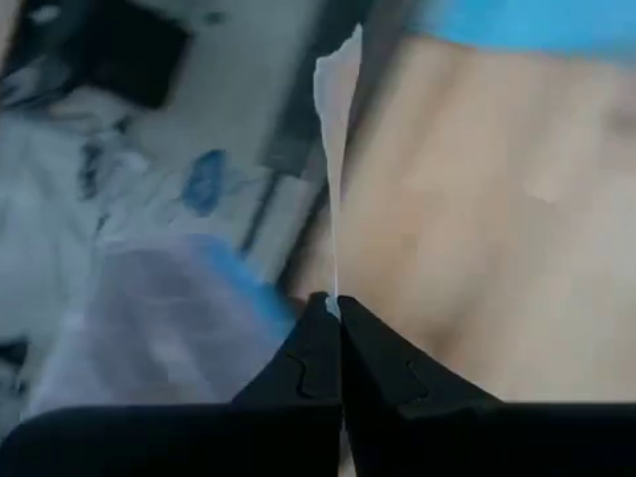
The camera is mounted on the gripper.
### Check whether the distance from the camera to point 206,304 is below 20 cm. Answer yes or no.
no

### I want the depth gap: how far behind point 188,359 is point 135,142 in cm?
225.8 cm

### 23 cm: is point 241,288 farther than that from the camera? Answer yes or no.
yes

### Estimate depth: point 62,149. Give it in cm.
300.3 cm

### Which of these is closer to the viewer: point 149,195 or point 627,272?
point 627,272

